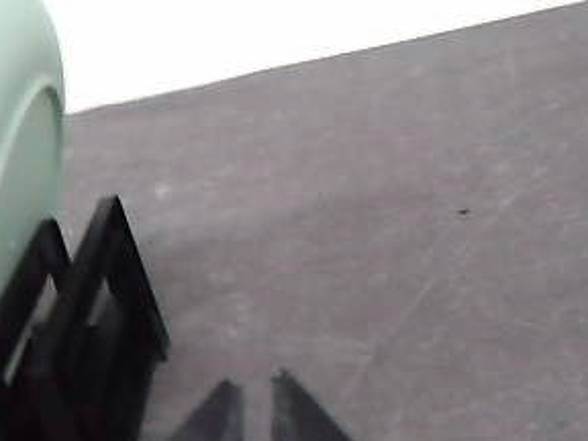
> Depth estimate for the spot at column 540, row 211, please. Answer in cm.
45.4 cm
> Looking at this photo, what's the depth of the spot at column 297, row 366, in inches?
15.3 in
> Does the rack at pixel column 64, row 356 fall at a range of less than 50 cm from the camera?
Yep
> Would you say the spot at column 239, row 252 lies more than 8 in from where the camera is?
Yep
